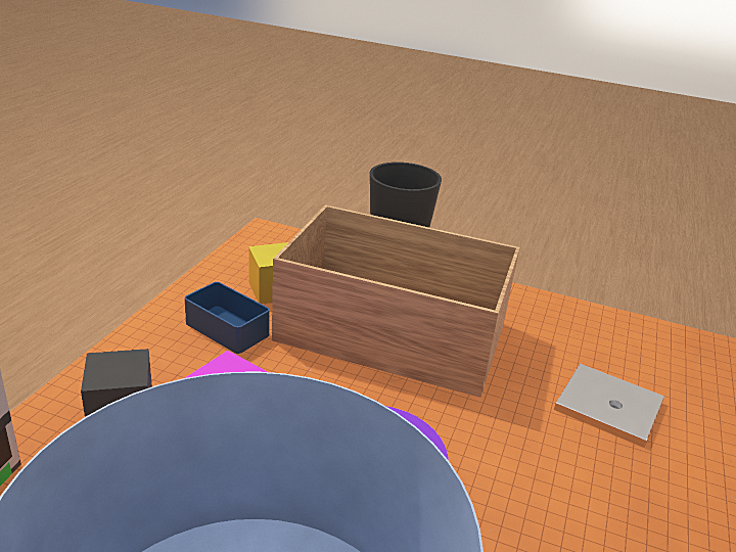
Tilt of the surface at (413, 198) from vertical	6 deg
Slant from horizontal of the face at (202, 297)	90 deg
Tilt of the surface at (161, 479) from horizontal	86 deg
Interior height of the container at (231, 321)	3 cm
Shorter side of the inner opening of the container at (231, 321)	4 cm
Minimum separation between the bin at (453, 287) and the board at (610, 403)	6 cm
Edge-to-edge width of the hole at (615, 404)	1 cm
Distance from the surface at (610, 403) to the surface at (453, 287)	19 cm
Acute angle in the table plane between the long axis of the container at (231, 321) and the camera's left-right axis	37 deg
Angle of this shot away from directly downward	60 deg
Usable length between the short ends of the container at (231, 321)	7 cm
